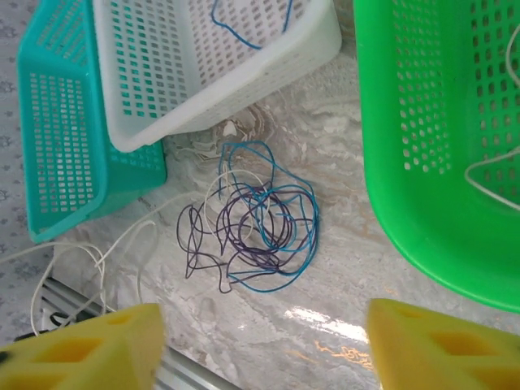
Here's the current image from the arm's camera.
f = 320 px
Moving the white basket at pixel <177, 73> which way, left or right, would make it less off-centre in the picture?
(a) left (b) right
(b)
To slide the white basket at pixel <177, 73> away from the centre of the photo, which side of it should I push, left or right?
(a) left (b) right
(b)
